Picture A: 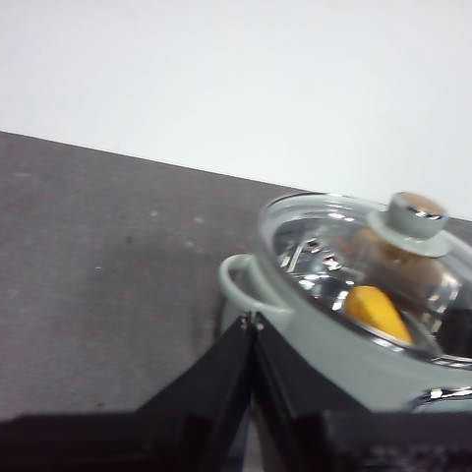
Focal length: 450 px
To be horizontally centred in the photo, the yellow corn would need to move left.
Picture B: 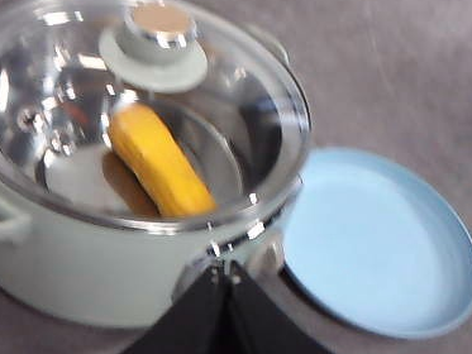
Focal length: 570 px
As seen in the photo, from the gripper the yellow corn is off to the left.
